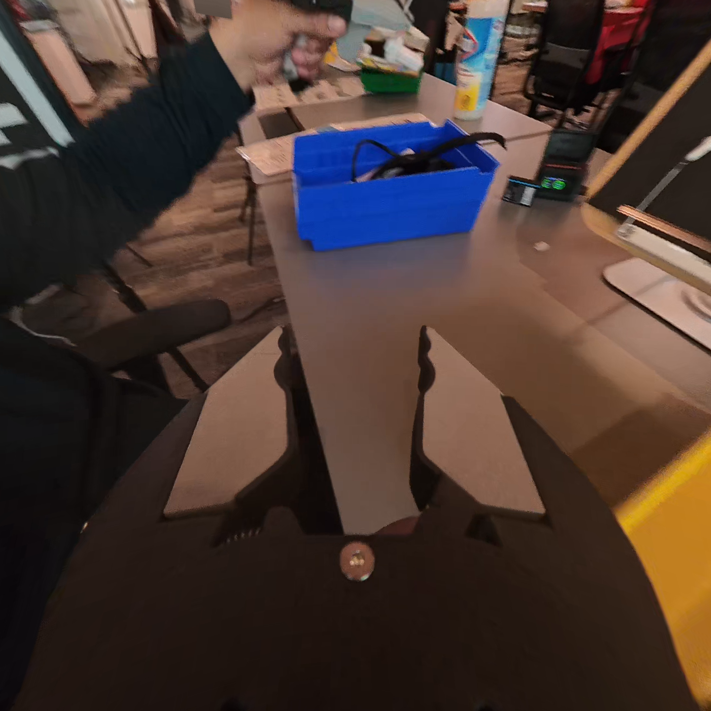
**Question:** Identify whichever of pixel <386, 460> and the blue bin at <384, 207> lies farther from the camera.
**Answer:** blue bin at <384, 207>

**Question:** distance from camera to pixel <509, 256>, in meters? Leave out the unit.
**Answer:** 0.451

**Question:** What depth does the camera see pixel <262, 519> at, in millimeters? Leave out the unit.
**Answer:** 68

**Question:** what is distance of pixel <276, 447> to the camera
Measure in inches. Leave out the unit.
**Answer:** 2.9

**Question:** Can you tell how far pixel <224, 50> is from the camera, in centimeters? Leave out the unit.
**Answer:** 32.1

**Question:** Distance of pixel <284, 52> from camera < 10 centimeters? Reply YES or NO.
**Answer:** NO

